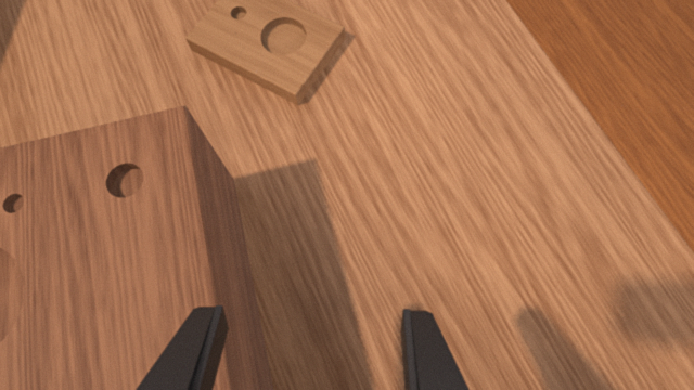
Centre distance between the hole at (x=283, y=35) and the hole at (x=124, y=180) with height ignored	116 millimetres
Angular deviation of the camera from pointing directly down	20 deg
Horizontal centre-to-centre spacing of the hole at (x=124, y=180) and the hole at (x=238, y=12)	125 millimetres
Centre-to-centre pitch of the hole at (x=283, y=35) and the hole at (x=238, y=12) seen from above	30 millimetres
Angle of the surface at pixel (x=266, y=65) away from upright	90 deg
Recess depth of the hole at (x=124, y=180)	5 millimetres
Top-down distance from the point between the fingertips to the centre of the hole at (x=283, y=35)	160 millimetres
